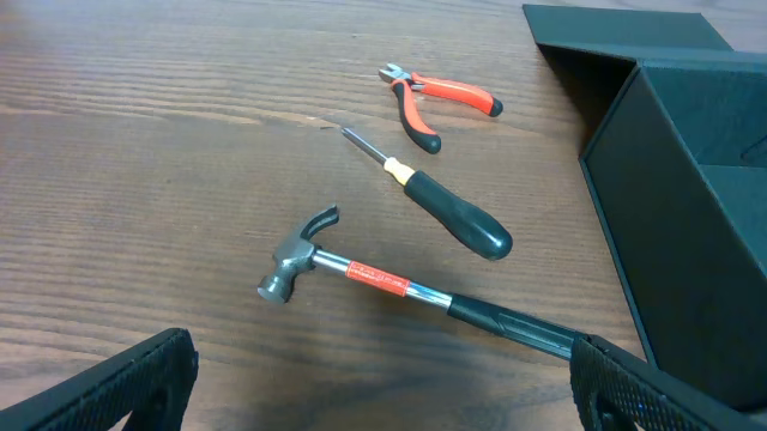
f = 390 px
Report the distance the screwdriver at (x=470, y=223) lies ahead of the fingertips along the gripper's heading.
Close to 135 mm.

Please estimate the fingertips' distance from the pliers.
I estimate 270 mm.

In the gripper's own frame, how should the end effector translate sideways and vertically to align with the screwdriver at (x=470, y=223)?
Go 50 mm to the right and 33 mm down.

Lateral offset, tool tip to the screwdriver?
It comes to 50 mm to the right.

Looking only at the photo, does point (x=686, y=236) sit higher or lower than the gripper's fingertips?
In the photo, point (x=686, y=236) appears higher than the gripper's fingertips.

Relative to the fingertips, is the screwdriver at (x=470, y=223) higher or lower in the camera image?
In the camera image, the screwdriver at (x=470, y=223) appears higher than the fingertips.

